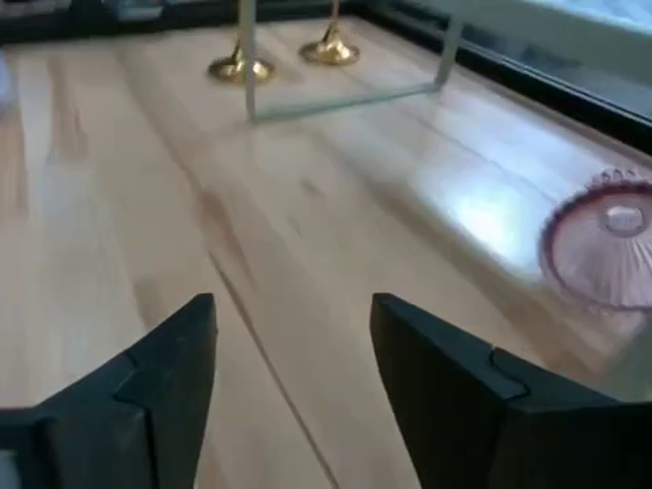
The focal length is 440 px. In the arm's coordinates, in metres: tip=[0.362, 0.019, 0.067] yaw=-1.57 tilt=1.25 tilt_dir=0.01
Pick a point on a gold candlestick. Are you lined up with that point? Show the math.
Gold candlestick: pixel (328, 52)
Going straight down, the gripper lands at: (295, 464)
Gap right in the image ≈ 0.061 m
Gap up in the image ≈ 0.434 m
Image right, in the arm's axes = (cos(yaw), sin(yaw)) = (cos(-1.57), sin(-1.57)) = (0.001, -1.000)
Image up, in the arm's axes = (-sin(yaw), cos(yaw)) = (1.000, 0.001)
Move = gap right × image right + gap up × image up = 0.061 × (0.001, -1.000) + 0.434 × (1.000, 0.001) = (0.434, -0.061) m
New position = tip + move = (0.362, 0.019) + (0.434, -0.061) = (0.796, -0.042) m
Distance to move = √(0.434² + (-0.061)²) = 0.438 m
Lined up (within 0.02 m)? 0.438 ≥ 0.02, so no
